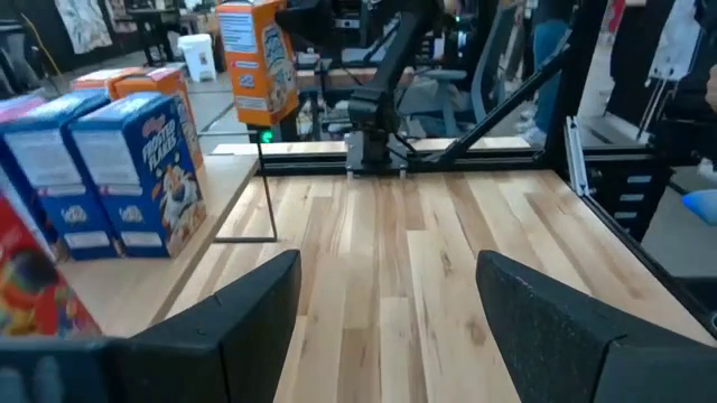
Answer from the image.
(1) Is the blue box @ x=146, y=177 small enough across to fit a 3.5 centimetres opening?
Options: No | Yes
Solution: No
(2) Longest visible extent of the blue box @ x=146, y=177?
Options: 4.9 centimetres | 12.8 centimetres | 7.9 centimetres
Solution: 12.8 centimetres
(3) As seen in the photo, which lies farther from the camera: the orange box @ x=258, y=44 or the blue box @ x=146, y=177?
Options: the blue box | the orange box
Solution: the orange box
